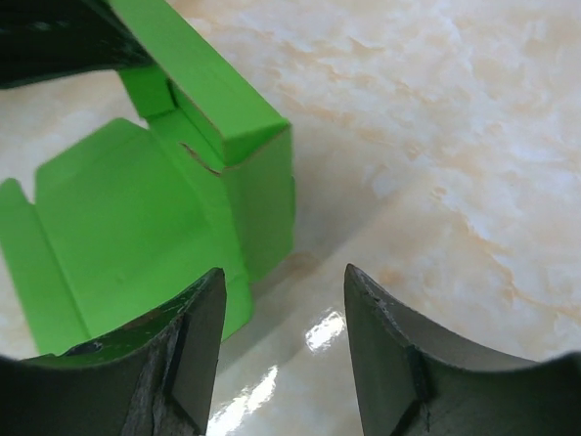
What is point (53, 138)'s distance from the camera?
0.923 feet

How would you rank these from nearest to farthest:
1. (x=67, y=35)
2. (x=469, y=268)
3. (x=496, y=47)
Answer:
(x=67, y=35)
(x=469, y=268)
(x=496, y=47)

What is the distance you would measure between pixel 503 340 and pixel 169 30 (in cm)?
20.3

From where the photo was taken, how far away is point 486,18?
24.9 cm

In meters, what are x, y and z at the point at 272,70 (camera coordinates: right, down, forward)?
(-0.012, -0.102, 0.266)

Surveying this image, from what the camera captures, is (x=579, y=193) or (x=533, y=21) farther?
(x=533, y=21)

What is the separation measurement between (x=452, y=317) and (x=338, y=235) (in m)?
0.073

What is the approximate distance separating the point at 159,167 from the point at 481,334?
0.659ft

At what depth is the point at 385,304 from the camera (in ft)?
0.341

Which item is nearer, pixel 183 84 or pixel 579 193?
pixel 183 84

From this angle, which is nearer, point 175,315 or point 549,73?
point 175,315

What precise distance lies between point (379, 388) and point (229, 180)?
74mm

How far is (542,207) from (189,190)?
195mm

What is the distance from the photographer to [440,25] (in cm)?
25.4

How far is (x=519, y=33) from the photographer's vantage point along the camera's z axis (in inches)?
9.48

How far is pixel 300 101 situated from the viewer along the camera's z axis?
0.830ft

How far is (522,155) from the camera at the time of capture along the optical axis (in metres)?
0.214

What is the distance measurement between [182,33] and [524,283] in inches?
7.70

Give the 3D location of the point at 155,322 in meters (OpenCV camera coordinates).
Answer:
(-0.032, 0.025, 0.090)

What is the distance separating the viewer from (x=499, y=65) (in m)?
0.236

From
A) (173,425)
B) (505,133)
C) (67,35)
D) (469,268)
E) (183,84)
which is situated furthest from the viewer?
(505,133)

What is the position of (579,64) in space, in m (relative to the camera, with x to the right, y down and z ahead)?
(0.173, -0.092, 0.227)

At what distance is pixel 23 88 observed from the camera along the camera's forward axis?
305mm
